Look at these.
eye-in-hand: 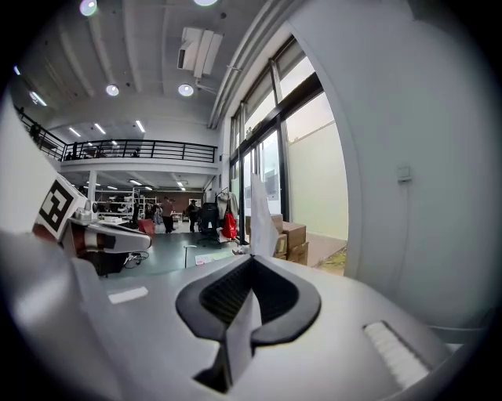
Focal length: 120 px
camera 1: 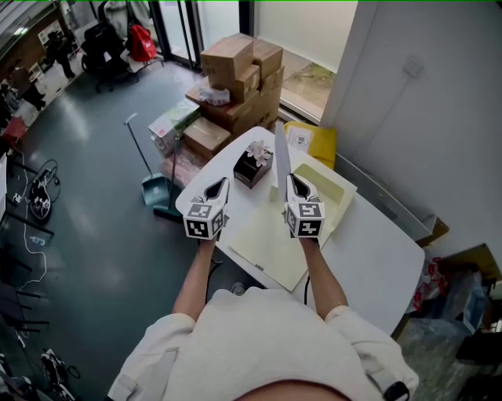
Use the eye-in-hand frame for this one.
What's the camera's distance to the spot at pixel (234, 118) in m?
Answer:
3.99
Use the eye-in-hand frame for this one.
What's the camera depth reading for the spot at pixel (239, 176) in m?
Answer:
3.08
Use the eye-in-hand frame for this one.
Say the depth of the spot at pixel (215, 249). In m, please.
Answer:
2.60
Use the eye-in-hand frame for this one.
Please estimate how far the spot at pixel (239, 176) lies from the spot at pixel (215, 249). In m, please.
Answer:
1.93
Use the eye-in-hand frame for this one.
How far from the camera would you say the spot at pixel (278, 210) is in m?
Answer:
1.78
